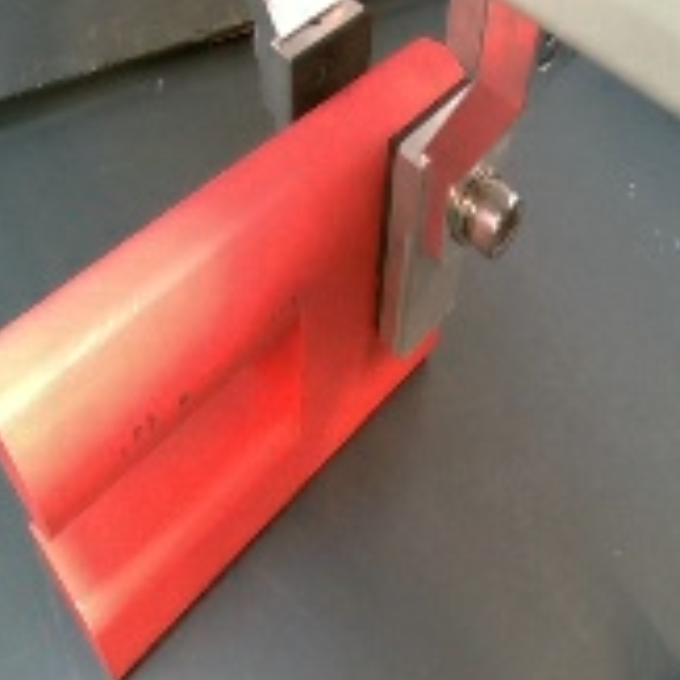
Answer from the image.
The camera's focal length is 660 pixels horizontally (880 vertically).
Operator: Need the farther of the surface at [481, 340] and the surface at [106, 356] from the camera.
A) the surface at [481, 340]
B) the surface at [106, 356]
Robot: A) the surface at [481, 340]
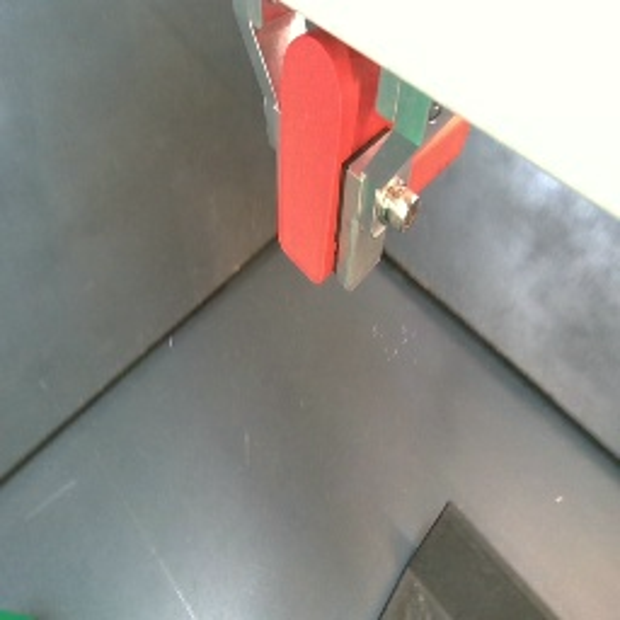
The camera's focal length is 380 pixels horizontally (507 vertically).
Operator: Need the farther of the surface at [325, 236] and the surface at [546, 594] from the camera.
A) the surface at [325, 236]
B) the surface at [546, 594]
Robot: B) the surface at [546, 594]
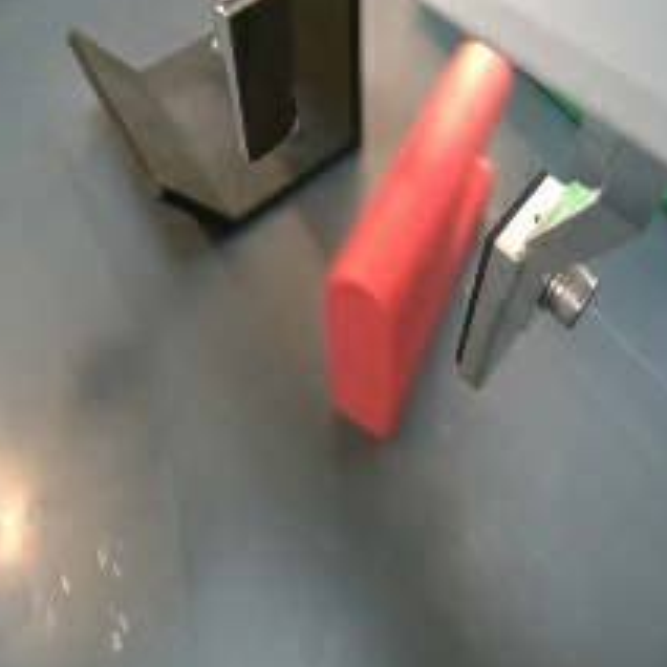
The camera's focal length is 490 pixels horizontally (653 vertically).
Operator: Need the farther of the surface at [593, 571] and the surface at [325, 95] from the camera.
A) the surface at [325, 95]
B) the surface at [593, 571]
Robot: A) the surface at [325, 95]
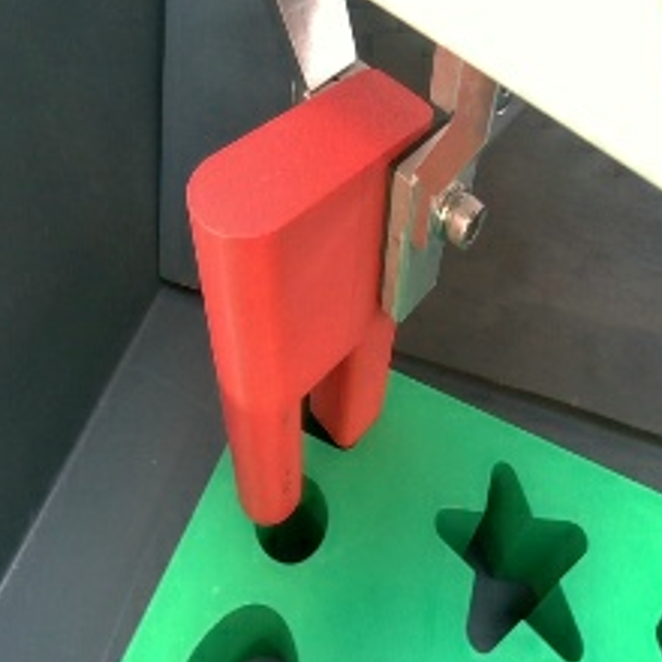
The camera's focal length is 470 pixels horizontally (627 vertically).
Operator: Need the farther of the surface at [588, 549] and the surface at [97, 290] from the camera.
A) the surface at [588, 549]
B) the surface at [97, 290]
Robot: B) the surface at [97, 290]
